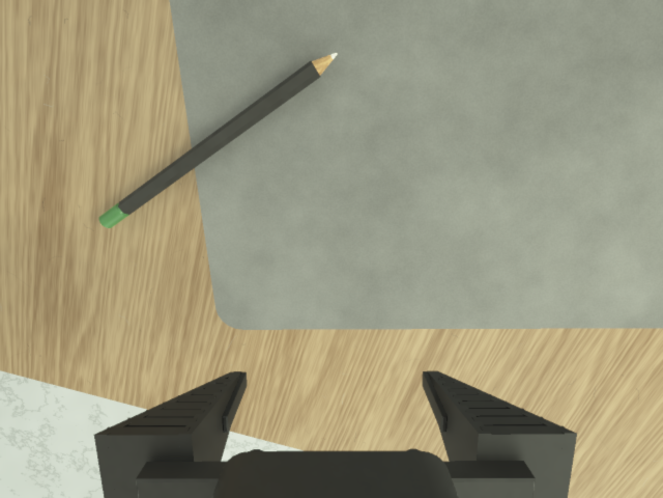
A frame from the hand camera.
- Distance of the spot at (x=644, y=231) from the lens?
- Estimated at 188 millimetres.
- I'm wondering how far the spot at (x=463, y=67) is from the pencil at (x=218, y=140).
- About 115 millimetres apart.
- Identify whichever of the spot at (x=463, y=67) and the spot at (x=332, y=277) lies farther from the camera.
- The spot at (x=332, y=277), by depth.
